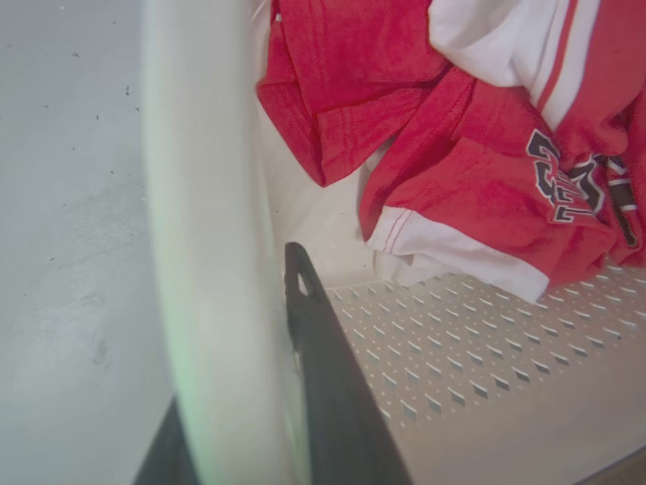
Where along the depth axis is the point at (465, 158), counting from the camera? 187 millimeters
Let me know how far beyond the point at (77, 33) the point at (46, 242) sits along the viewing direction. 29 millimeters
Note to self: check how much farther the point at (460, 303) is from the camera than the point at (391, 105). 33 millimeters
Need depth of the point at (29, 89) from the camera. 164 millimeters
